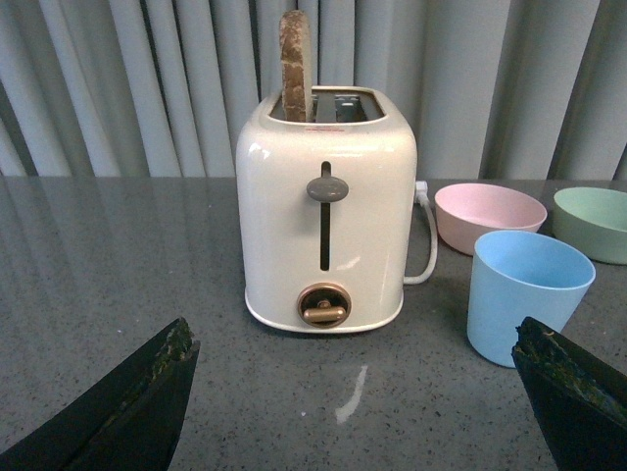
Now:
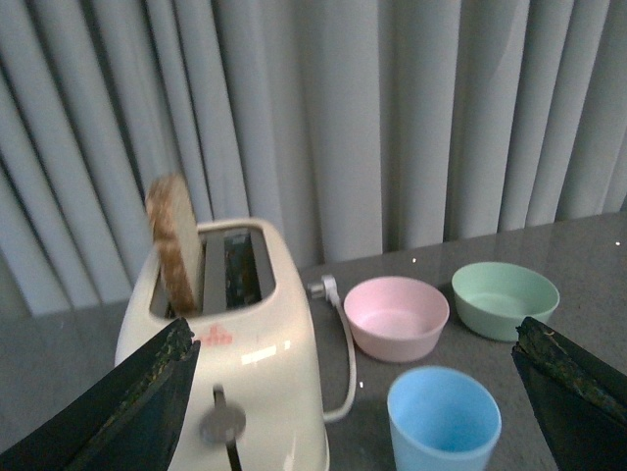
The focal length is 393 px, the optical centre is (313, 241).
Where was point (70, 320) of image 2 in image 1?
[180, 182]
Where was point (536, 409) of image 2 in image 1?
on the gripper
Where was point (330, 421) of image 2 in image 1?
[406, 283]
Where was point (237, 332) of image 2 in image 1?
[348, 130]
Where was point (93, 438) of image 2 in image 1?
on the gripper
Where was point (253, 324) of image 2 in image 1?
[363, 129]
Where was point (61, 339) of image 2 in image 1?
[171, 194]
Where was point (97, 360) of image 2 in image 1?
[200, 212]
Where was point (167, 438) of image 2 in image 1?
on the gripper
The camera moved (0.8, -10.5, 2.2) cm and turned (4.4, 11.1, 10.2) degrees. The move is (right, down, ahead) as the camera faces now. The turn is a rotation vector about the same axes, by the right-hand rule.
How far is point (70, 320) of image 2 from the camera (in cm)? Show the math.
Match in image 1: (180, 182)
Lens distortion: small
With the camera's turn undone = (180, 182) rotated by (-4.4, -11.1, -10.2) degrees = (83, 242)
Disparity in y = 242 − 320 = -78 px
Pixels from centre = 242 − 241 = 1 px
Depth = (focal length × move down − pixels from centre × move ahead) / disparity = (393 × (-10.5) − 1 × 2.2) / (-78) = (-4126.5 − 2.2) / (-78) = -4128.7 / (-78) = 52.9 cm
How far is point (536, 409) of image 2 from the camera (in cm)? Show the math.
Match in image 1: it moves with the camera, so can't triangulate
Depth ≈ 9.1 cm
